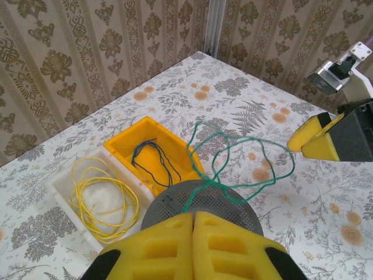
I want to know how far the white bin seen at x=63, y=197 is from the point at x=120, y=111. -> 28.9cm
Would the white bin seen at x=63, y=197 be more than 22cm from the camera in this shot? -> Yes
Am I right that the point at x=134, y=13 is closer to the camera than the point at x=6, y=187, or not? -> No
The point at x=365, y=215 is how far from the camera? -> 47.2cm
Which sits in front relative to the camera, the point at x=120, y=111 or the point at x=54, y=188? -> The point at x=54, y=188
